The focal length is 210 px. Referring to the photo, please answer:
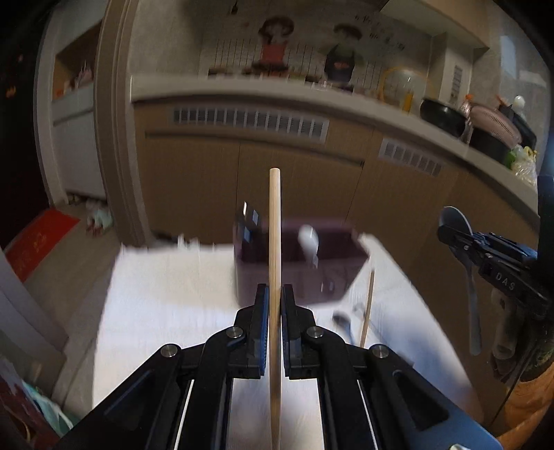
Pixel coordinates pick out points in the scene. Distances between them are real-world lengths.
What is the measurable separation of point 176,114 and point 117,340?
2.515ft

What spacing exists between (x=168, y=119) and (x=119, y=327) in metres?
0.75

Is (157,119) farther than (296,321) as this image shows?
Yes

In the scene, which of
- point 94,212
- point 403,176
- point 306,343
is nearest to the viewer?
point 306,343

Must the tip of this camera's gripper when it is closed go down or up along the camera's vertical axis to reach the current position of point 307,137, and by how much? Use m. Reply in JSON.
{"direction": "up", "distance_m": 0.362}

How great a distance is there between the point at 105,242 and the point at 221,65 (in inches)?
51.07

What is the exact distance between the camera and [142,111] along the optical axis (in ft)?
2.13

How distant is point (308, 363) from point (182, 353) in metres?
0.05

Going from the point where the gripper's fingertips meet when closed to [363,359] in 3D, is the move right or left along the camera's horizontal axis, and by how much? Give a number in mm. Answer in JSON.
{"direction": "right", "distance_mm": 32}

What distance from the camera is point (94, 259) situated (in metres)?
0.90

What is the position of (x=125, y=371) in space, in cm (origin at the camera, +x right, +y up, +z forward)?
(-20.2, -18.3, 18.8)

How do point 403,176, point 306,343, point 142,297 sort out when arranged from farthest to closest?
point 403,176
point 142,297
point 306,343

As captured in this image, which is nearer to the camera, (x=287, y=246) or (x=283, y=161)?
(x=287, y=246)

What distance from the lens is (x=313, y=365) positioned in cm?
6.8

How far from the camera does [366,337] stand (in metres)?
0.29

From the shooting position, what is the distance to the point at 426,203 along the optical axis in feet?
2.30

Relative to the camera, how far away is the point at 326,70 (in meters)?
0.91

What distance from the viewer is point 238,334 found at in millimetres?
76

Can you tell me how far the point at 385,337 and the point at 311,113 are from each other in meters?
0.65

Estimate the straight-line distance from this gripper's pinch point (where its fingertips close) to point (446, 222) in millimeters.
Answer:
195

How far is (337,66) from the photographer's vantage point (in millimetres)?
878

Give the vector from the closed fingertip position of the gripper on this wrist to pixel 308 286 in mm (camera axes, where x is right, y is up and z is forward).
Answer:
(46, -37, 159)

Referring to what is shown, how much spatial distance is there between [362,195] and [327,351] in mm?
766

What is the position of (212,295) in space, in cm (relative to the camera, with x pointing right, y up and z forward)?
(-10.0, -9.5, 32.1)

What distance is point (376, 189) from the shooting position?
71.6cm

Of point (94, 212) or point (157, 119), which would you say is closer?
point (157, 119)

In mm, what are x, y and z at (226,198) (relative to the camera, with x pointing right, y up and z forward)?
(-199, 151, 846)
